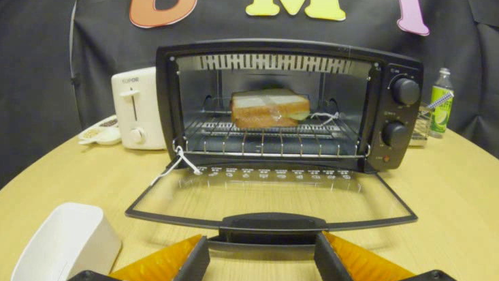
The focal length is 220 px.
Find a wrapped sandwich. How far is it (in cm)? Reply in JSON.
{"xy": [270, 107], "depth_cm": 27.9}
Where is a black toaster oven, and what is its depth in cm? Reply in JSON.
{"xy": [399, 108], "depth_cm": 24.6}
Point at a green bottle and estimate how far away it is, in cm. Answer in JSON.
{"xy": [441, 103], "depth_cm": 34.0}
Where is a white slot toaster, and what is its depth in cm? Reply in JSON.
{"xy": [136, 107], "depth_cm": 32.6}
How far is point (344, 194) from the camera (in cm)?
27.5
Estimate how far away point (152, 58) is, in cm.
63.3
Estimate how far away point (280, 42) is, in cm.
21.3
